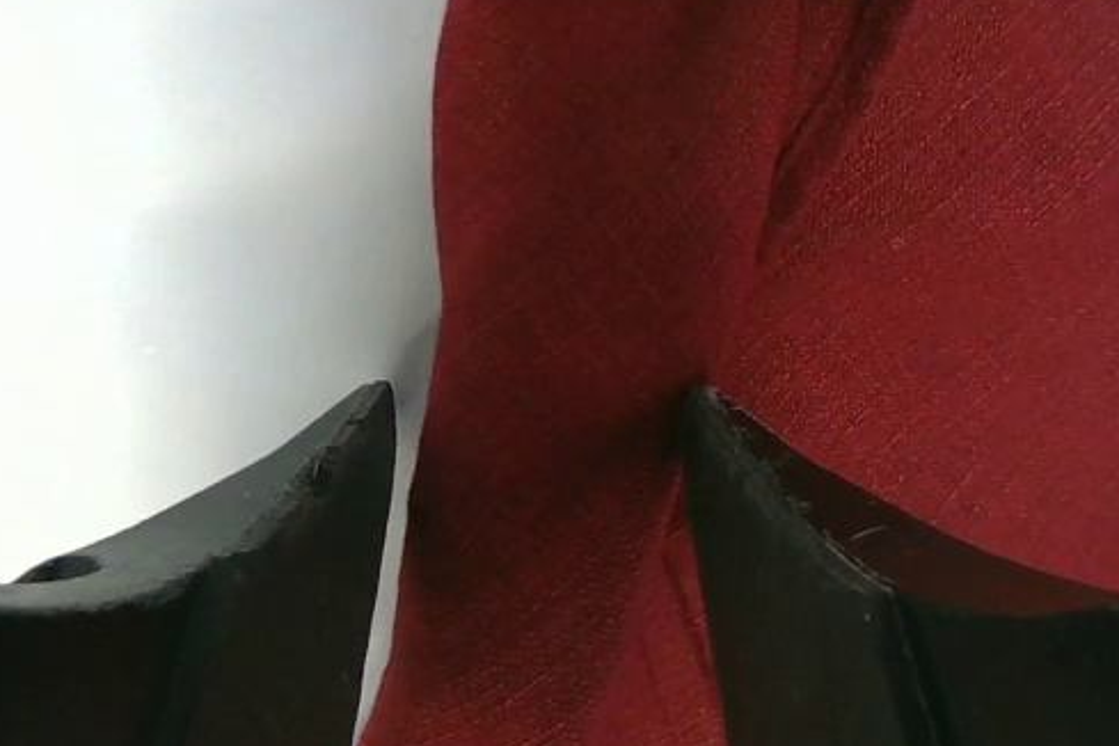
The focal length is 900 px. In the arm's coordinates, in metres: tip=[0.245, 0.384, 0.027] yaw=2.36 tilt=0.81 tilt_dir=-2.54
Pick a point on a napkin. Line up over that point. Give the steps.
Napkin: at (559, 326)
Where the gripper would land: (531, 402)
Gap right in the image: about 0.004 m
Gap up in the image: about 0.013 m
Image right, in the arm's axes = (cos(yaw), sin(yaw)) = (cos(2.36), sin(2.36)) = (-0.710, 0.704)
Image up, in the arm's axes = (-sin(yaw), cos(yaw)) = (-0.704, -0.710)
Move = gap right * image right + gap up * image up = 0.004 * (-0.710, 0.704) + 0.013 * (-0.704, -0.710) = (-0.012, -0.006) m
New position = tip + move = (0.245, 0.384) + (-0.012, -0.006) = (0.233, 0.378) m
Length of the move = sqrt((-0.012)^2 + (-0.006)^2) = 0.013 m
Lined up to begin with (within 0.02 m)? 0.013 < 0.02, so yes
